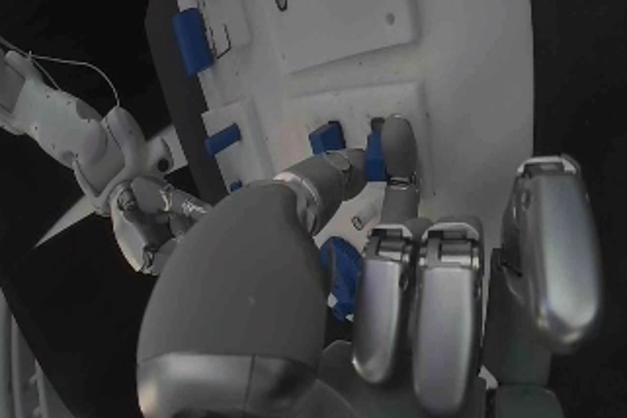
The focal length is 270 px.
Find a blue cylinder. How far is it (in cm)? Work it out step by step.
Location: (190, 30)
Edges: (184, 10), (200, 70)
Span in pixels = sqrt((200 - 184)**2 + (70 - 10)**2) = 62 px
Physical span ~ 5.8 cm
Depth = focal length * physical span / span in pixels = 270 * 5.8 / 62 = 25.3 cm
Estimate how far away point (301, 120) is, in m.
0.18
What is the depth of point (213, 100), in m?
0.32
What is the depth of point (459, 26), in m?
0.10
